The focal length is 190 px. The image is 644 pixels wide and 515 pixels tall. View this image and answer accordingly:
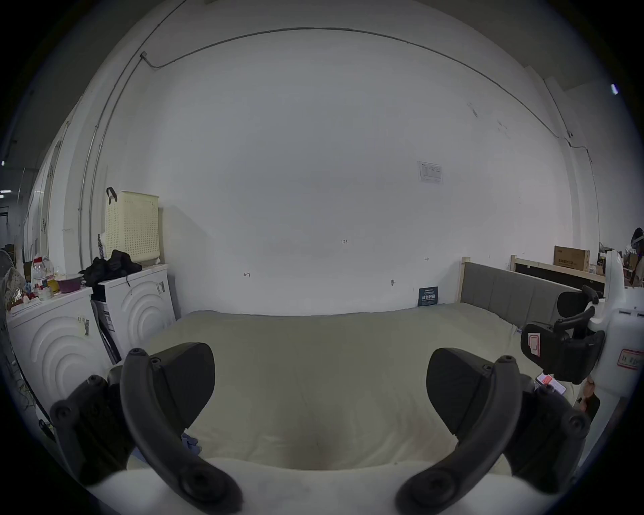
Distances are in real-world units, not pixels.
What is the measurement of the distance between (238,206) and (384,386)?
1.250 meters

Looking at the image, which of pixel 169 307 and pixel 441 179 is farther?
pixel 441 179

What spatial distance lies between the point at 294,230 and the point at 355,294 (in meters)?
0.580

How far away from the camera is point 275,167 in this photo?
44.33 inches

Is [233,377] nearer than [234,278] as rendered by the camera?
Yes

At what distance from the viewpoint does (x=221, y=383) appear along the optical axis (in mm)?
522

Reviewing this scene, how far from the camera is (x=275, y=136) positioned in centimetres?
109.6

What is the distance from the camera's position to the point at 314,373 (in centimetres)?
62.3

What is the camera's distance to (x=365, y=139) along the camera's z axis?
112.8 centimetres

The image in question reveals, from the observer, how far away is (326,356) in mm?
736

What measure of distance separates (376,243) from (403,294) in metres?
0.425

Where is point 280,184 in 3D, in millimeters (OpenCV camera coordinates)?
(-268, -475, 1143)

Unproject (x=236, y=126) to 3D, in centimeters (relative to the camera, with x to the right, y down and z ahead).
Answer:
(-61.3, -94.5, 106.6)

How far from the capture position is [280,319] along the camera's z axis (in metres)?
1.129

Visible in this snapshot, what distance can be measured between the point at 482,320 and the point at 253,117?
6.546 ft

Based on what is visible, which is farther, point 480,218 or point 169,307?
point 480,218

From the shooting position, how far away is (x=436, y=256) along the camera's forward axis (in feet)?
4.120

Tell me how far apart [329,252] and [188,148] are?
1355mm

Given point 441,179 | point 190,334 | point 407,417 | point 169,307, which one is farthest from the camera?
point 441,179

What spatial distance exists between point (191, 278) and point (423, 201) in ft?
5.825

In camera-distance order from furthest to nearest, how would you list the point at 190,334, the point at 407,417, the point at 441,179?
the point at 441,179
the point at 190,334
the point at 407,417

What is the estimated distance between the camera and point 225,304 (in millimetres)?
1219

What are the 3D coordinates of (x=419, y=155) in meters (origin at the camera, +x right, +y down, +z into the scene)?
(0.719, -0.765, 1.157)
